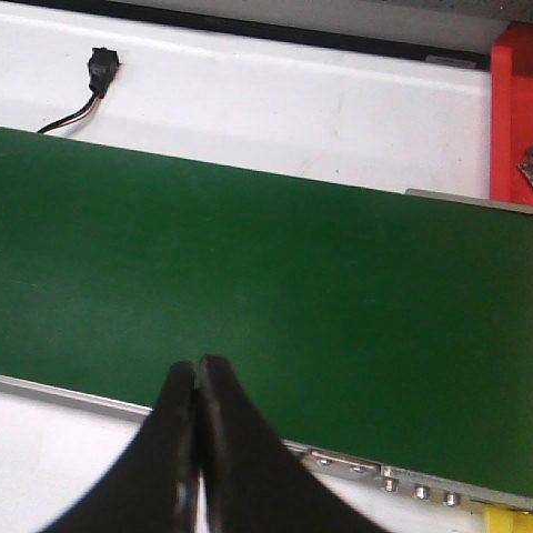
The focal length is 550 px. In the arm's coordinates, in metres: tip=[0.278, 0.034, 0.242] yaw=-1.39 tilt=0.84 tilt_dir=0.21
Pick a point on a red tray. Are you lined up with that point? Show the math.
Red tray: at (522, 54)
Spot straight below the gripper: (218, 480)
Error right in the image ≈ 0.237 m
Error up in the image ≈ 0.298 m
Image right, in the arm's axes = (cos(yaw), sin(yaw)) = (cos(-1.39), sin(-1.39)) = (0.180, -0.984)
Image up, in the arm's axes = (-sin(yaw), cos(yaw)) = (0.984, 0.180)
Move = error right × image right + error up × image up = 0.237 × (0.180, -0.984) + 0.298 × (0.984, 0.180) = (0.336, -0.180) m
New position = tip + move = (0.278, 0.034) + (0.336, -0.180) = (0.614, -0.146) m
Length of the move = √(0.336² + (-0.180)²) = 0.381 m
Lined up (within 0.02 m)? 0.381 ≥ 0.02, so no
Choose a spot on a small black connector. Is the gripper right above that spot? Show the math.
Small black connector: at (102, 63)
Spot straight below the gripper: (218, 480)
Error right in the image ≈ -0.084 m
Error up in the image ≈ 0.314 m
Image right, in the arm's axes = (cos(yaw), sin(yaw)) = (cos(-1.39), sin(-1.39)) = (0.180, -0.984)
Image up, in the arm's axes = (-sin(yaw), cos(yaw)) = (0.984, 0.180)
Move = error right × image right + error up × image up = -0.084 × (0.180, -0.984) + 0.314 × (0.984, 0.180) = (0.294, 0.139) m
New position = tip + move = (0.278, 0.034) + (0.294, 0.139) = (0.572, 0.173) m
Length of the move = √(0.294² + 0.139²) = 0.325 m
Lined up (within 0.02 m)? 0.325 ≥ 0.02, so no
